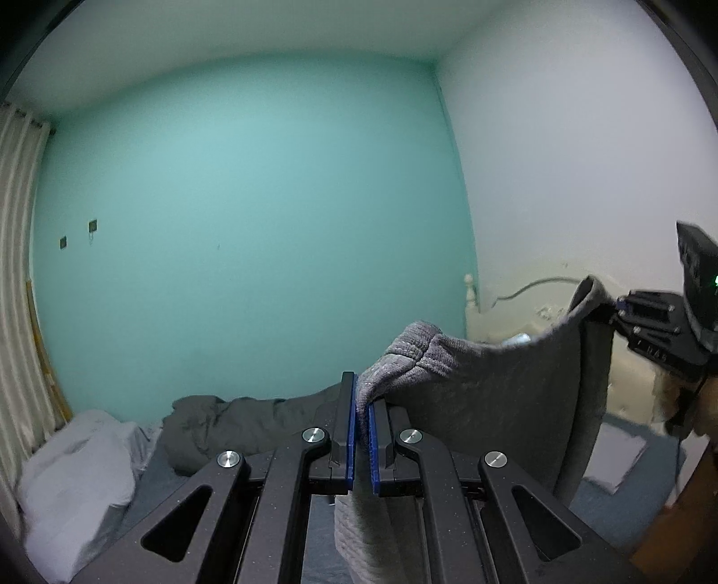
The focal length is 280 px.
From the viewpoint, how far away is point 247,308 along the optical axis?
4.425 feet

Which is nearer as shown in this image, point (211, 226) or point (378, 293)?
point (211, 226)

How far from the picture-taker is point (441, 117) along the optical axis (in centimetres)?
156.5

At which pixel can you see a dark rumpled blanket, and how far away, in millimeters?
[234,427], 1029 millimeters

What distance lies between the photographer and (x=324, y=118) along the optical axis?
134.3cm

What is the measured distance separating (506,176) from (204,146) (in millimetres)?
1679

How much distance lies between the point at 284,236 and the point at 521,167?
1.308m

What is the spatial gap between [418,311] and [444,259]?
1.236 feet

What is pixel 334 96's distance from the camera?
1338 mm

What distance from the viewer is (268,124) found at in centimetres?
125.3

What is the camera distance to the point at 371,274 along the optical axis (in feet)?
5.031

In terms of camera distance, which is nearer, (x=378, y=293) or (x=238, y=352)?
(x=238, y=352)

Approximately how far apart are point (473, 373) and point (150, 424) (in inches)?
68.89

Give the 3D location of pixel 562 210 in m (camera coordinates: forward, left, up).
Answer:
(0.956, -0.921, 0.442)

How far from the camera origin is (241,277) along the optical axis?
132.5 centimetres

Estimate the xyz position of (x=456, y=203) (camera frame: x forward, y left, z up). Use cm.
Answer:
(165.7, -63.4, 68.6)

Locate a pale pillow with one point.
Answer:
(76, 485)

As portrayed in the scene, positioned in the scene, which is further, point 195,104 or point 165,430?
point 195,104

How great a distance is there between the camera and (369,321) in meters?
1.552

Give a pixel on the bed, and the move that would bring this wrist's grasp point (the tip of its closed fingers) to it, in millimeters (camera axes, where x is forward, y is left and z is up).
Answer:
[162, 472], offset (726, 911, -722)

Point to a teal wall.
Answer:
[251,225]
